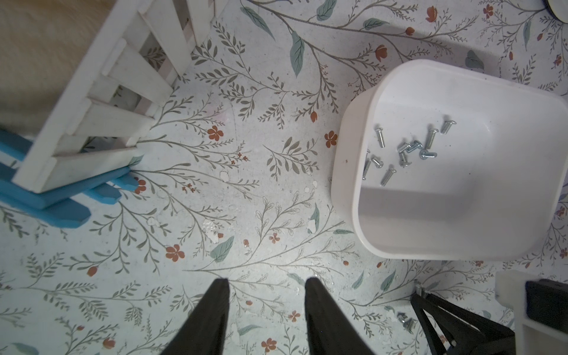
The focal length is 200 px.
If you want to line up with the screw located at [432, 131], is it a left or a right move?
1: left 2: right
2
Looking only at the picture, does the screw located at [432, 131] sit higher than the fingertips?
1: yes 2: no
1
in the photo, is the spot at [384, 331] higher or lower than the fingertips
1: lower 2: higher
1
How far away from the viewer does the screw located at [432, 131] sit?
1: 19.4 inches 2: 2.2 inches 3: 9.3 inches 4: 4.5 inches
3
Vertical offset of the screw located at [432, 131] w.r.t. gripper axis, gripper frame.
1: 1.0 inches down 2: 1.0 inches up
2
